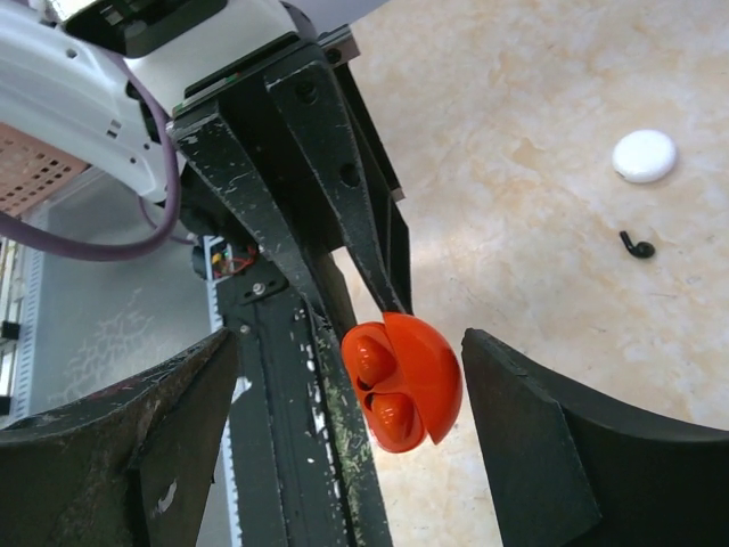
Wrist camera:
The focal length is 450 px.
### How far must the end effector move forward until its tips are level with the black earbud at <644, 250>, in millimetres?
176 mm.

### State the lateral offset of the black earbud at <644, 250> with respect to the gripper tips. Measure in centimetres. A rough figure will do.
24 cm to the right.

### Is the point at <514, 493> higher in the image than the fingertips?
No.

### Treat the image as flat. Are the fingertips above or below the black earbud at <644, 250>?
Below.

